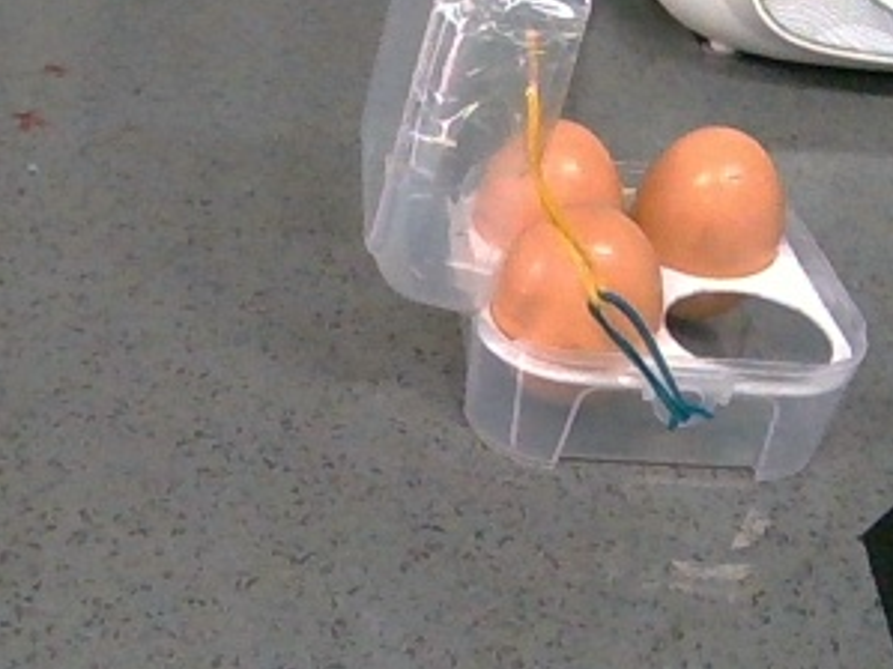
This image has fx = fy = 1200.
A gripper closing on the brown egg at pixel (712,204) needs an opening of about 4 cm.
